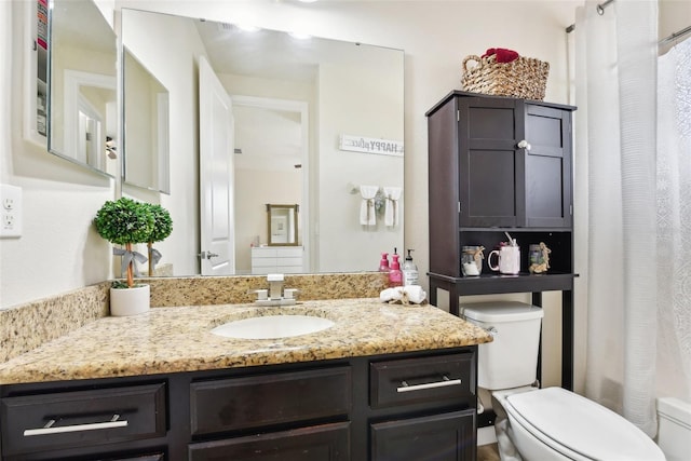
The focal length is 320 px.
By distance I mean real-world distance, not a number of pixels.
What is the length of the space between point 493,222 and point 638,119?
744 mm

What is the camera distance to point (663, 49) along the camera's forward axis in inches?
62.7

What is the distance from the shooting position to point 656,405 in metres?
1.41

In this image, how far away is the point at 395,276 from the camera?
1479 millimetres

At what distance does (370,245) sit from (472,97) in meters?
0.80

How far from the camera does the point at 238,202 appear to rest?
1426mm

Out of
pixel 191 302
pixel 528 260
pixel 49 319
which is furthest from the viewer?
pixel 528 260

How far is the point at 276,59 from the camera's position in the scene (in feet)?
4.81

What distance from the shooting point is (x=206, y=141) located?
4.66ft

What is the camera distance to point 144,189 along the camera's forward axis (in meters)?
1.36

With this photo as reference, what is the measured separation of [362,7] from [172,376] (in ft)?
5.63

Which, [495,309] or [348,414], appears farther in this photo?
[495,309]

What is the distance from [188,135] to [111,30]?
445 mm

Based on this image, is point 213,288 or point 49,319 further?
point 213,288

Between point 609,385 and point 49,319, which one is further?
point 609,385

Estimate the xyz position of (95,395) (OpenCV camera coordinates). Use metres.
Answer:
(-0.57, 0.38, 0.74)

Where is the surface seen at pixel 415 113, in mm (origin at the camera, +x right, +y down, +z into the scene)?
(353, -592, 1636)

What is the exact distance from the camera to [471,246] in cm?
162

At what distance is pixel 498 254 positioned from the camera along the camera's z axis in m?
1.58

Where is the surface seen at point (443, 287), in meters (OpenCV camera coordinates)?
(0.45, 0.26, 1.48)

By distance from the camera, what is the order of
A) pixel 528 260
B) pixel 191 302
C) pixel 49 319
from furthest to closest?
pixel 528 260
pixel 191 302
pixel 49 319

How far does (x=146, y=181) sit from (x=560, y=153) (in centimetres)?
188

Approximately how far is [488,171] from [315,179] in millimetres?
780
